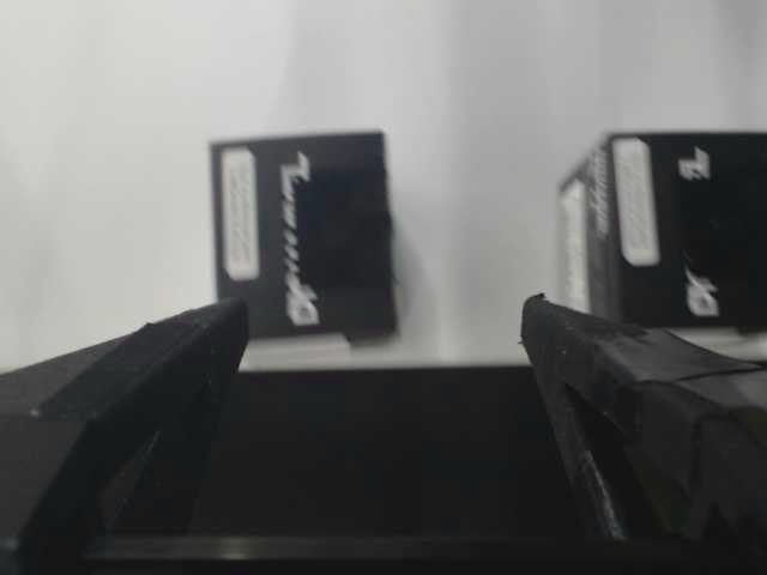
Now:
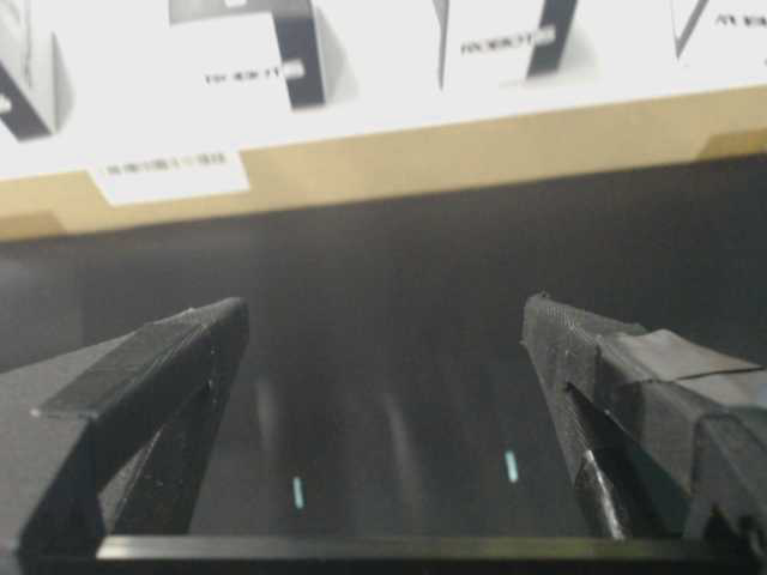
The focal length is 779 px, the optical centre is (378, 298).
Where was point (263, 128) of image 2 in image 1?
hidden
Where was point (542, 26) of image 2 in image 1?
out of view
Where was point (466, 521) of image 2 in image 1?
out of view
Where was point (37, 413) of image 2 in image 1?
on the gripper
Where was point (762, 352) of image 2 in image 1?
out of view
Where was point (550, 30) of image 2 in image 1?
out of view
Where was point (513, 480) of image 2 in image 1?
out of view
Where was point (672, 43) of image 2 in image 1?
out of view
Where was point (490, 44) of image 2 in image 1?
out of view
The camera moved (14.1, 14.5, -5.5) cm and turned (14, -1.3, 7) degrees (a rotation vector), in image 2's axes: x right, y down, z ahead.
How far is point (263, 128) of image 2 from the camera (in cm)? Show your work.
In image 1: hidden, so can't triangulate
Depth ≈ 31.3 cm
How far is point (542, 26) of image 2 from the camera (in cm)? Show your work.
In image 1: out of view, so can't triangulate
Depth ≈ 28.0 cm
